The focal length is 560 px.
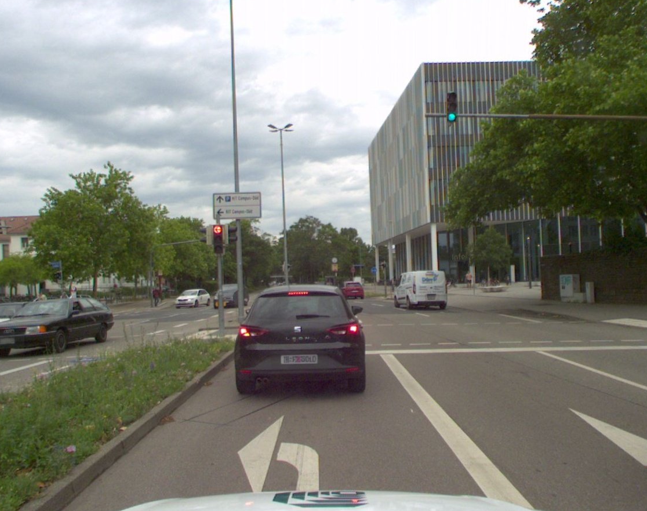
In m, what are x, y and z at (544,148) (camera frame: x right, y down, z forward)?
(7.67, -3.65, 19.91)

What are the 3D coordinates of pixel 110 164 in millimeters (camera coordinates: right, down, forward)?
(-19793, -8267, 52179)

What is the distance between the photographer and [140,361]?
28.7ft

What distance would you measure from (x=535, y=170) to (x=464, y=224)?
6.38 m

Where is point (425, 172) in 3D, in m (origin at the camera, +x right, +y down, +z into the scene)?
(12.75, -10.17, 71.44)

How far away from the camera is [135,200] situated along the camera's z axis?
48.5 meters

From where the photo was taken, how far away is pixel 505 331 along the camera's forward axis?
15.4m

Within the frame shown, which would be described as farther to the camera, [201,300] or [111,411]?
[201,300]

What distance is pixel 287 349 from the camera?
272 inches

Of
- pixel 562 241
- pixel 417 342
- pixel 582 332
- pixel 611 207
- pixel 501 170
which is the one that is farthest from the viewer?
pixel 562 241

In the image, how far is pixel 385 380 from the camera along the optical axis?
8.29 meters

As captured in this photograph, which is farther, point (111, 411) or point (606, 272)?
point (606, 272)

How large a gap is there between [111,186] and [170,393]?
4636 centimetres

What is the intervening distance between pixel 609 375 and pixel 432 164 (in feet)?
212

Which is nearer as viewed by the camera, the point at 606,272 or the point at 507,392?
the point at 507,392

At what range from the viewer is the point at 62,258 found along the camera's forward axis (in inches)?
1745

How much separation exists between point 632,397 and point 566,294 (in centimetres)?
2252

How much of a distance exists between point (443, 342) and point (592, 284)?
16080 millimetres

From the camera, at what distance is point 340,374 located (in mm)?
6904

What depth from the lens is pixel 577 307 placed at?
23.6m

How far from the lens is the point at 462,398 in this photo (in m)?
6.88

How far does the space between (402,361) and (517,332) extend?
6311 millimetres

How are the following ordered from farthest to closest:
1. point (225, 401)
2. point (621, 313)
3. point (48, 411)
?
point (621, 313)
point (225, 401)
point (48, 411)
